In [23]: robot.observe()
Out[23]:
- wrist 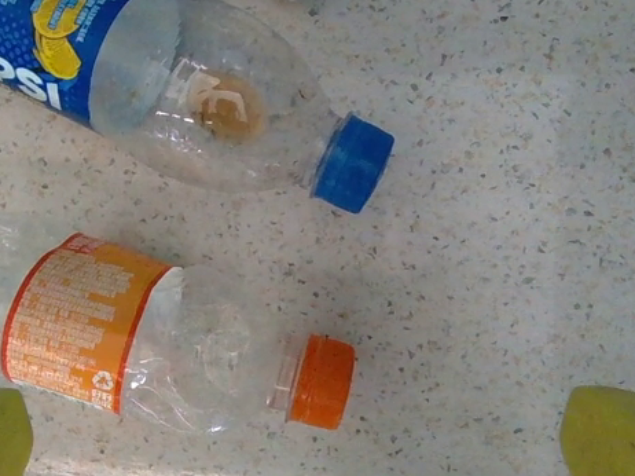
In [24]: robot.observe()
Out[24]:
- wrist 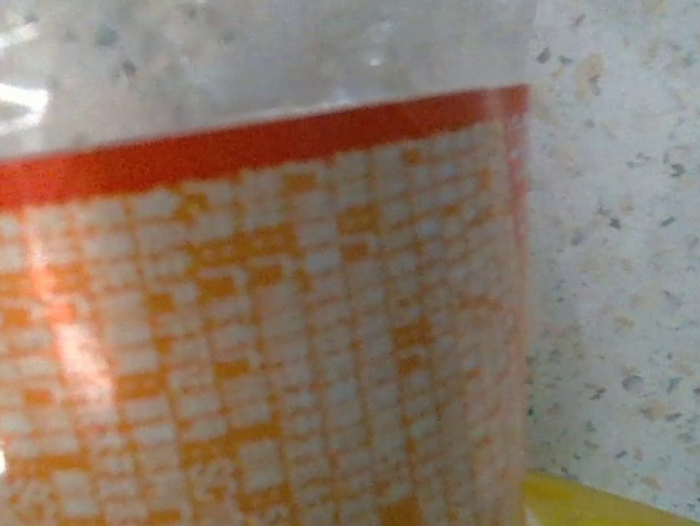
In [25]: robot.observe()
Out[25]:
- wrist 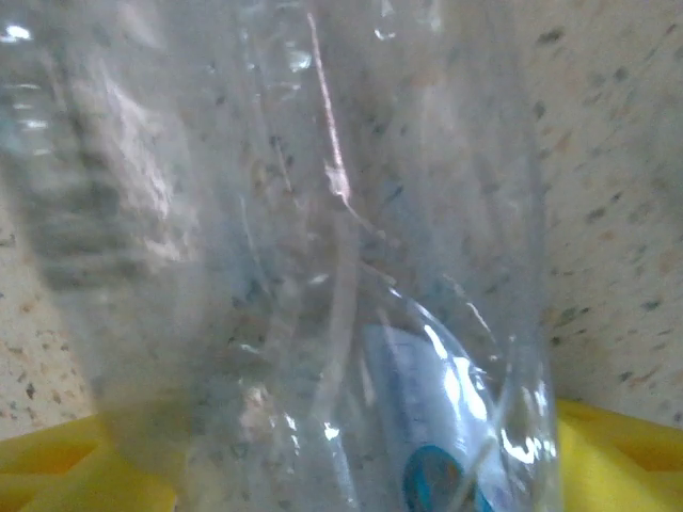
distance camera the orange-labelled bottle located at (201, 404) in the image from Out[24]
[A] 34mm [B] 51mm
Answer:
[B] 51mm
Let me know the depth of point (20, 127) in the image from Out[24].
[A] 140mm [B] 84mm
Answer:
[B] 84mm
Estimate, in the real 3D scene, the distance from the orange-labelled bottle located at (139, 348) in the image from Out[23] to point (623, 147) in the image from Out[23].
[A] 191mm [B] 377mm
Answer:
[A] 191mm
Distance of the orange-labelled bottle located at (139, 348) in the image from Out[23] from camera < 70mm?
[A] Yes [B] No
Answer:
[B] No
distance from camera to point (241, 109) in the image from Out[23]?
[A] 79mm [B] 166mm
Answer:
[B] 166mm
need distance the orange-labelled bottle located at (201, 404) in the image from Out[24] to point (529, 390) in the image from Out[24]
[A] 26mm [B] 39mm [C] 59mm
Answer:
[C] 59mm
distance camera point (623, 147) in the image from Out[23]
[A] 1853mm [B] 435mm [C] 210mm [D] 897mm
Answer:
[C] 210mm
